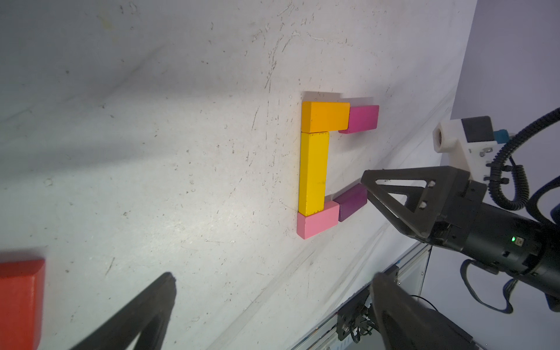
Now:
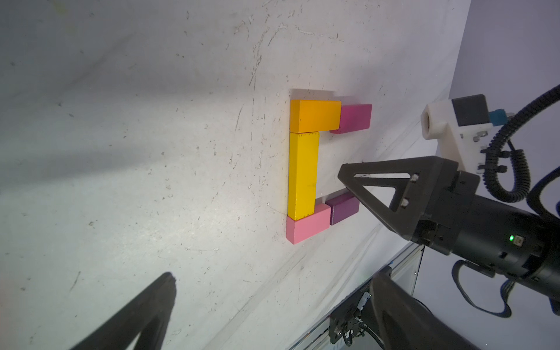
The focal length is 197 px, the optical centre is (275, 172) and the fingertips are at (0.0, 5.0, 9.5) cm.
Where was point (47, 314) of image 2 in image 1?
[86, 295]
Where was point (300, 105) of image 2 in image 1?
[311, 107]
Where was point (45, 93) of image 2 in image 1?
[92, 97]
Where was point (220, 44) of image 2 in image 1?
[240, 51]
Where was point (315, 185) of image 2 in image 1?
[325, 183]
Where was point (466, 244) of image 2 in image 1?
[474, 244]
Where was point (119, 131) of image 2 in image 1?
[151, 131]
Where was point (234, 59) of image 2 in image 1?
[251, 64]
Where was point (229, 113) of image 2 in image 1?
[246, 114]
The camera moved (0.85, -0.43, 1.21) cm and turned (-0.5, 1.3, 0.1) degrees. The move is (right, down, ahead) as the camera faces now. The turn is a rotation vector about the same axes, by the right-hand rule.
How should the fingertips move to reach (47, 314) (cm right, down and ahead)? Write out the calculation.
Same point in image 1: (86, 295)
Lens distortion: small
Without the rotation = (86, 295) rotated by (0.5, -1.3, -0.1) degrees = (79, 296)
Parallax in x = 79 - 47 = 32 px
Pixels from centre = 79 - 275 = -196 px
Depth = (focal length * move right - pixels from centre * move ahead) / parallax = (197 * 0.85 - (-196) * 1.21) / 32 = (167.45 - (-237.16)) / 32 = 404.61 / 32 = 12.6 cm
Right of the camera ≈ -14.7 cm
Down from the camera ≈ 8.6 cm
Offset = (right, down, depth) - fingertips = (-14.7, 8.6, 12.6) - (0.0, 5.0, 9.5) = (-14.7, 3.6, 3.1) cm
Would closing now pinch that exact spot? no
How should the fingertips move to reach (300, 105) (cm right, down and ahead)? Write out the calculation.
Same point in image 1: (311, 107)
Lens distortion: small
Without the rotation = (311, 107) rotated by (0.5, -1.3, -0.1) degrees = (306, 105)
Parallax in x = 306 - 300 = 6 px, too small to triangulate
Depth by eye ≈ 18.4 cm
Right of the camera ≈ 2.3 cm
Down from the camera ≈ -5.9 cm
Offset = (right, down, depth) - fingertips = (2.3, -5.9, 18.4) - (0.0, 5.0, 9.5) = (2.3, -10.9, 8.9) cm
Would closing now pinch that exact spot? no
